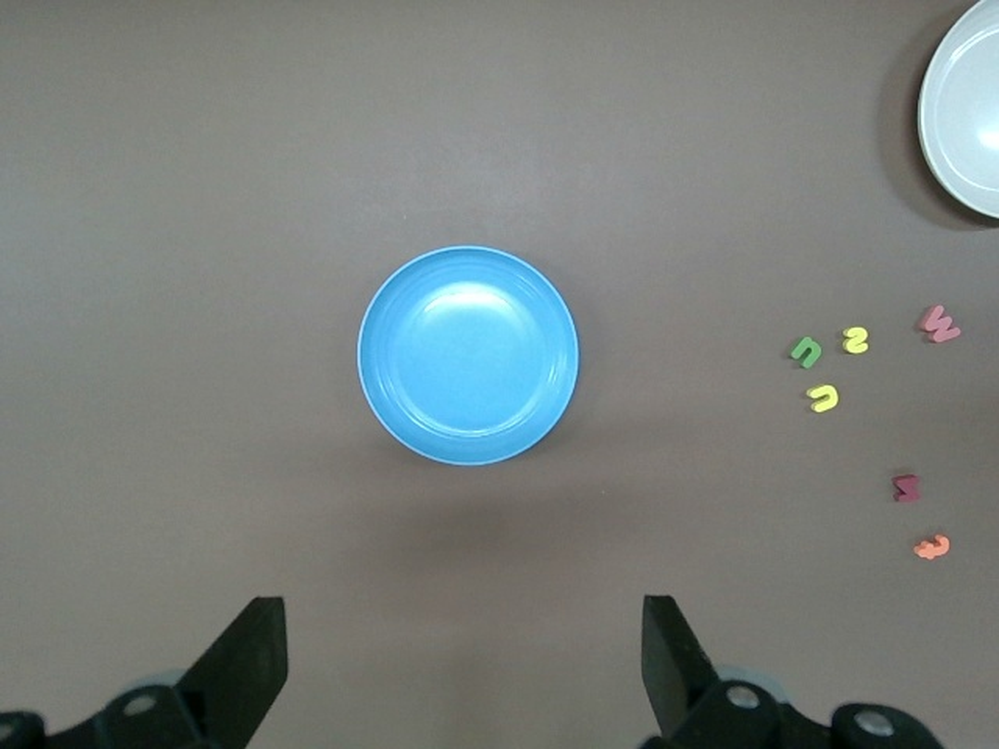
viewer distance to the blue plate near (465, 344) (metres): 0.556
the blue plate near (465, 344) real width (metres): 0.196
